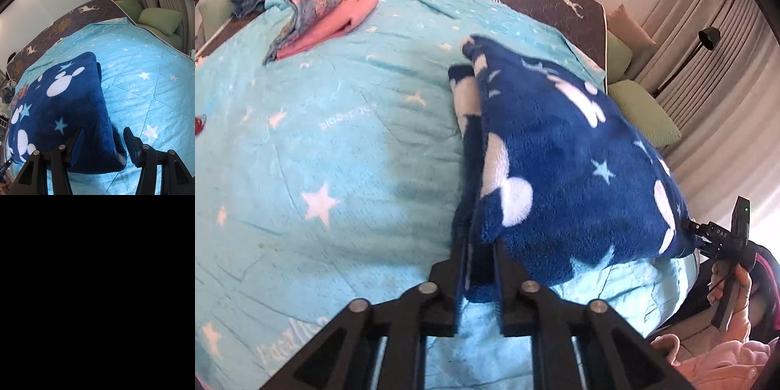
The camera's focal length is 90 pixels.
From the viewpoint of this photo, the point at x=132, y=67 is 24cm away.
From the viewpoint of this photo, the point at x=175, y=148 is 9cm away.
The photo places the point at x=135, y=61 at a depth of 25cm.
